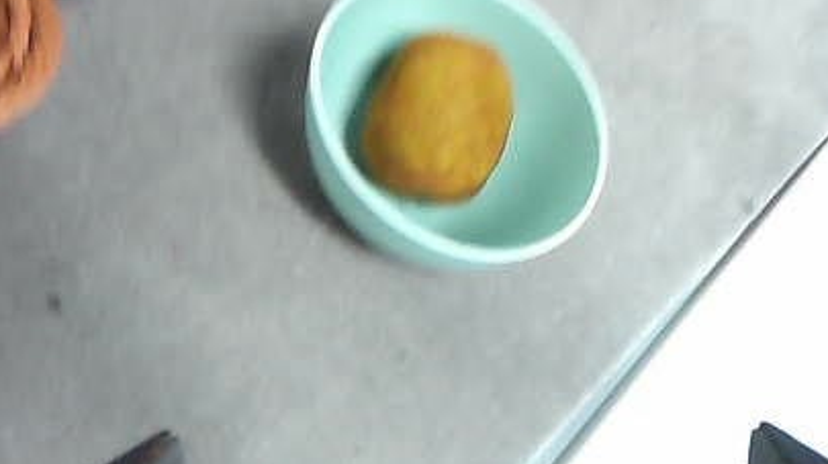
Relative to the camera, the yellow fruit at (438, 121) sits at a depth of 352 mm.
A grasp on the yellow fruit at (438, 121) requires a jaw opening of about 55 mm.
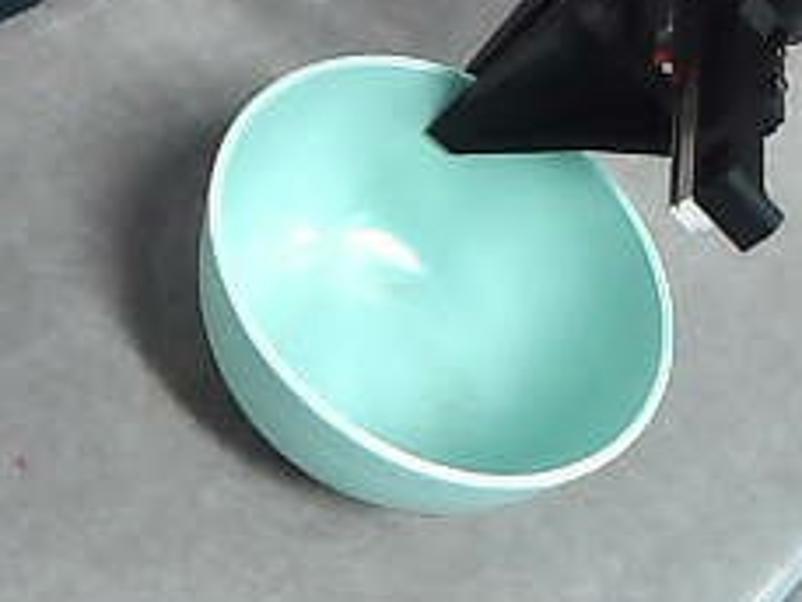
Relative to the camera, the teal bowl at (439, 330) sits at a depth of 430 mm.
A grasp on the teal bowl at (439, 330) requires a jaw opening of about 117 mm.
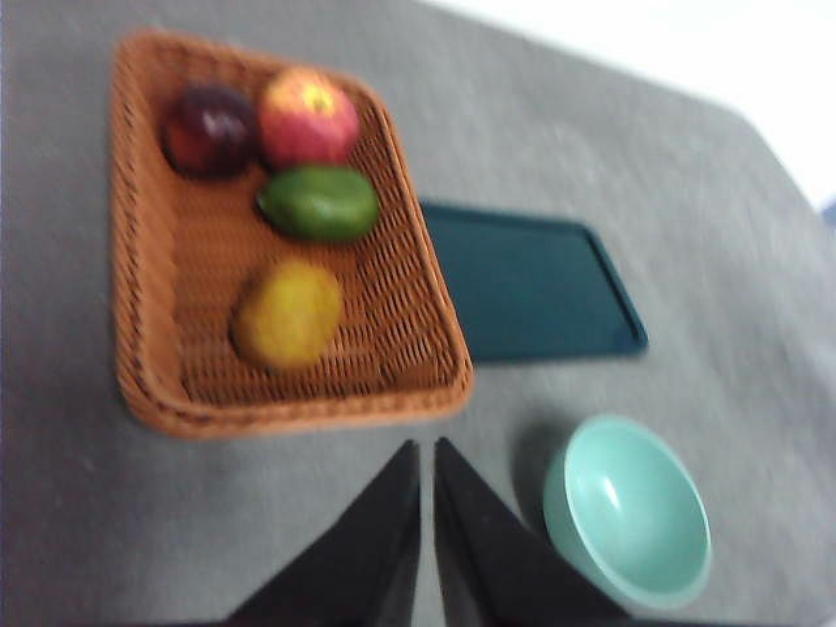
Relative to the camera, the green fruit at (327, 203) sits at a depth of 396 mm.
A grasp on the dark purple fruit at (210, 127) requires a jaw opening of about 59 mm.
